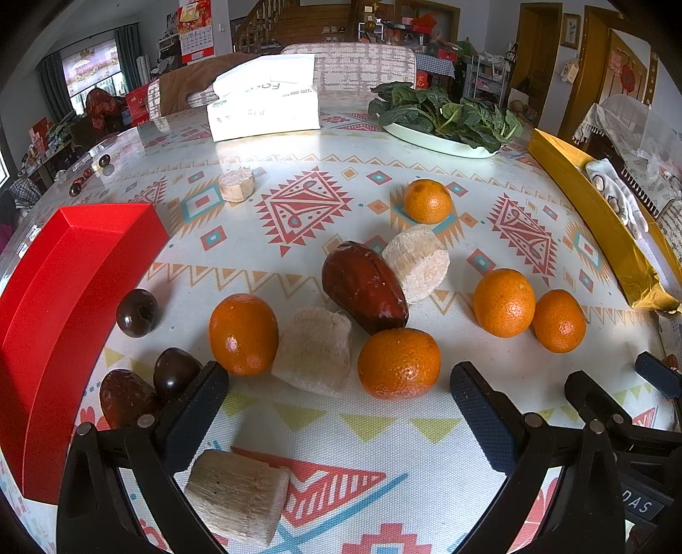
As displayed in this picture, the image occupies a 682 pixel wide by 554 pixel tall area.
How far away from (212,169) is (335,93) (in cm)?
33.6

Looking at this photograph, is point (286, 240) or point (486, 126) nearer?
point (286, 240)

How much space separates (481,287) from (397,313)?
4.5 cm

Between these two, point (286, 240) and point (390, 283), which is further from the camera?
point (286, 240)

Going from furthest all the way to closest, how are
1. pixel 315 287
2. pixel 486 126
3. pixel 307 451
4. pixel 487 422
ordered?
pixel 486 126, pixel 315 287, pixel 307 451, pixel 487 422

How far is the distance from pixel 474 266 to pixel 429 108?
210mm

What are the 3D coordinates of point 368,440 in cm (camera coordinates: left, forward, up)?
(-1.1, 9.3, -6.2)

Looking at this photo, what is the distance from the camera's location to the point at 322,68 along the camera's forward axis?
1.795 ft

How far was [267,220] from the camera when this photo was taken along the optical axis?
17.2 centimetres

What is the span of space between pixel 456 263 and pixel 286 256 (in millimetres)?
103

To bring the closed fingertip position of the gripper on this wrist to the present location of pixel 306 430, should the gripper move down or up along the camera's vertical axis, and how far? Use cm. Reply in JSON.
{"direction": "down", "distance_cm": 2.4}

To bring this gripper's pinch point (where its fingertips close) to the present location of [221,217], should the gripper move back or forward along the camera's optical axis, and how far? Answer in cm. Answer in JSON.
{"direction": "forward", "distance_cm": 4.5}

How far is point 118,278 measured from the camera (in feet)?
0.404

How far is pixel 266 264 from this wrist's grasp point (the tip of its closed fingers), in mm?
66

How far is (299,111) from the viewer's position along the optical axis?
248mm

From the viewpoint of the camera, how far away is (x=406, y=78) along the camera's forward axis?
56.4 centimetres

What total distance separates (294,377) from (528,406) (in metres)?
0.113

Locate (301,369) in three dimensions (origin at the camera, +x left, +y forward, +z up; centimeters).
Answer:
(1.4, 8.9, -2.9)

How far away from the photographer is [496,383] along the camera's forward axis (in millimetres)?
105

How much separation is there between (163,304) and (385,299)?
0.127 metres

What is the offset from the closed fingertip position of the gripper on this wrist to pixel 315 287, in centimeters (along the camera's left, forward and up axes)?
(1.3, 0.8, 3.5)

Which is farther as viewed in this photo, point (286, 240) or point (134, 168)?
point (134, 168)

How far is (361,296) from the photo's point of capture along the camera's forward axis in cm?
10.7

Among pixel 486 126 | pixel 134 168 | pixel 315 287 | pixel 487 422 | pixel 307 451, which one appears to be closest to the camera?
pixel 487 422

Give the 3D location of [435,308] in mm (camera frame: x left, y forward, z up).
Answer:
(-50, 130, -11)

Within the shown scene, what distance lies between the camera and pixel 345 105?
1.152 ft

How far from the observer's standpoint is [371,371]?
8.6cm
